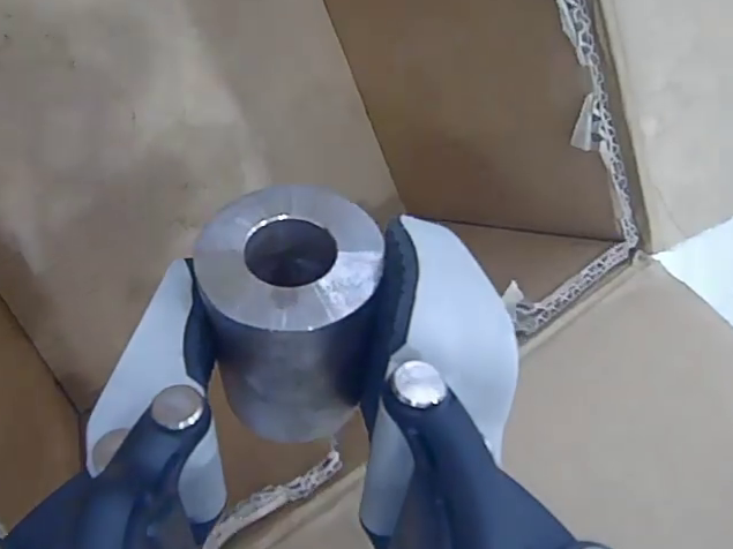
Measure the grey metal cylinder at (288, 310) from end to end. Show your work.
Actual size ≈ 5.6 cm
Opposite edges: (288, 186), (288, 442)
Size in the image = 442 - 186 = 256 px
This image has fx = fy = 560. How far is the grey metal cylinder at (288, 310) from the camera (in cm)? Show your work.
Depth = focal length * actual size / size in the image = 560 * 5.6 / 256 = 12.2 cm
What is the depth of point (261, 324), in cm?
10.1
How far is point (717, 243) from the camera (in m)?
1.51
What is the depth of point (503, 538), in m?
0.07
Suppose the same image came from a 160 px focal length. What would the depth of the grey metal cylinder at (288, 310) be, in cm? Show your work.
Depth = focal length * actual size / size in the image = 160 * 5.6 / 256 = 3.5 cm
